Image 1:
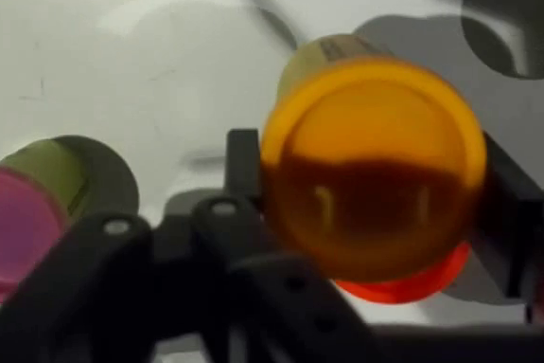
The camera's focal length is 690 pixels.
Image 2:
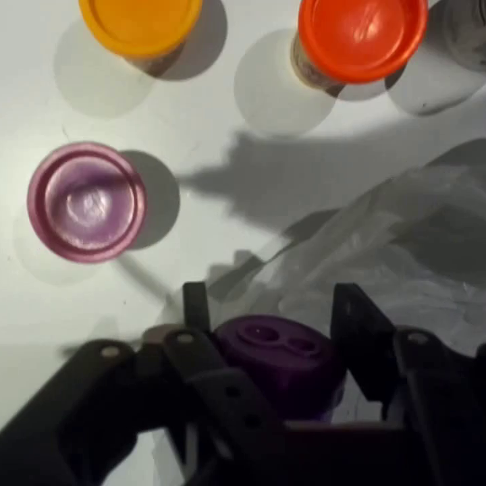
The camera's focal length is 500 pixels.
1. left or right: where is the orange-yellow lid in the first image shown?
Right.
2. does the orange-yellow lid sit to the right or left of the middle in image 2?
Left.
